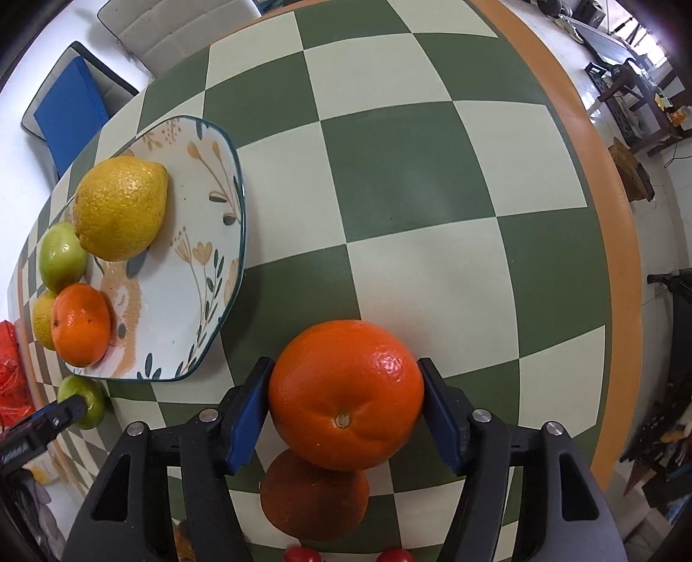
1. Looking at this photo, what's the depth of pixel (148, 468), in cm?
Approximately 4.8 centimetres.
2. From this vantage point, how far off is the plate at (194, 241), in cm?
Estimated at 13.2 centimetres.
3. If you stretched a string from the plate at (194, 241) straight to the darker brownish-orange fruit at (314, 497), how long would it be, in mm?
~144 millimetres
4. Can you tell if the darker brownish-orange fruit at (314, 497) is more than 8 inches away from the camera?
no
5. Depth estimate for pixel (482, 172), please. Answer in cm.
About 11.8 centimetres from the camera.
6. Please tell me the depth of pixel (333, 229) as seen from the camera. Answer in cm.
13.0 centimetres.
